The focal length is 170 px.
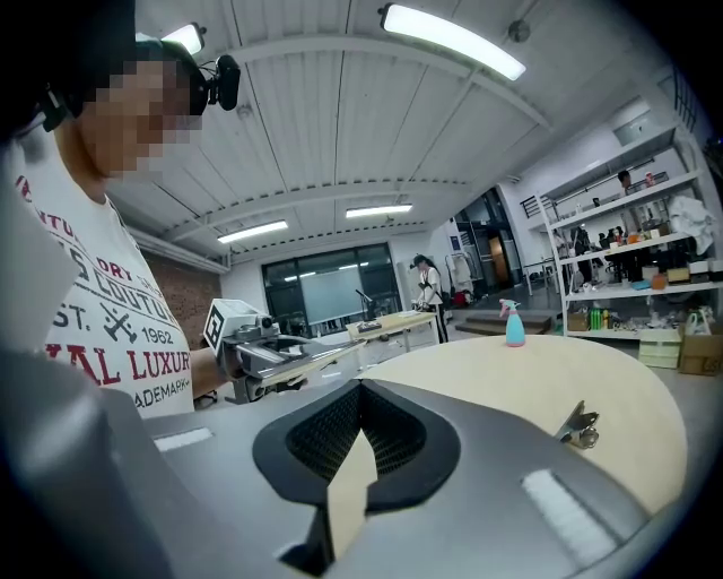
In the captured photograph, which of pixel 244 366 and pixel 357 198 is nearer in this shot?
pixel 244 366

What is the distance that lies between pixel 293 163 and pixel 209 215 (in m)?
1.607

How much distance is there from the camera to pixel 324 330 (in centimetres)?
383.4

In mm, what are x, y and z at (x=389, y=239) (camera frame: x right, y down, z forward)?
(632, -1195, 3928)

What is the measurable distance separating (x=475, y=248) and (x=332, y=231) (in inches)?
140.49

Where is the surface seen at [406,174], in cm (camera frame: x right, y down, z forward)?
(65.7, -173.2, 225.0)

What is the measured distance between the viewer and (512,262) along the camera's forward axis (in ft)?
12.421

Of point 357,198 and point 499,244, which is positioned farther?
point 499,244

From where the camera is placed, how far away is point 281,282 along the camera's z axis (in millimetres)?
3758

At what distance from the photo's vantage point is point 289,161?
5.256ft

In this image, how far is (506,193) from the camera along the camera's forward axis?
11.719 ft

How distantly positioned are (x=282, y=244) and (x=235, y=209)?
1.642m

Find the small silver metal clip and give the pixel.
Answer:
(578, 424)

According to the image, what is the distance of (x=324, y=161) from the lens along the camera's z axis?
1.745 meters

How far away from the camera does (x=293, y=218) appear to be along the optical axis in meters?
2.774

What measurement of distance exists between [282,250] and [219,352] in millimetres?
3970

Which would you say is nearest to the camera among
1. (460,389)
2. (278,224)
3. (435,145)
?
(460,389)

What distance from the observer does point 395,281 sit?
3.984 m
